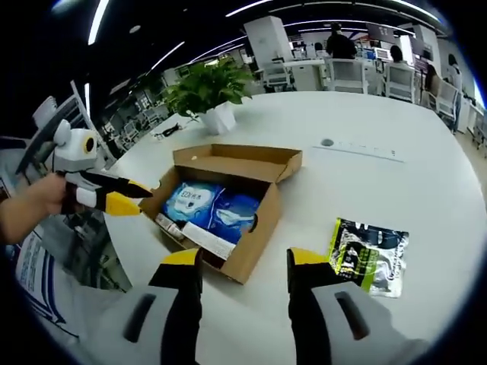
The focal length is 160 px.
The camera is 10.6 inches above the work surface.
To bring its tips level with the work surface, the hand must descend 5.7 inches.
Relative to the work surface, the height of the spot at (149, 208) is 2.5 inches.
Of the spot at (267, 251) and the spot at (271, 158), the spot at (271, 158) is higher.
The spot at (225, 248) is 2.6 inches above the work surface.
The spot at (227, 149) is 1.5 inches above the work surface.
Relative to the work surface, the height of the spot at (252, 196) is 2.1 inches.
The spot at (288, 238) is 0.0 inches above the work surface.
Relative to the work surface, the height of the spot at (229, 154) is 0.9 inches.
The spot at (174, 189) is 1.7 inches above the work surface.
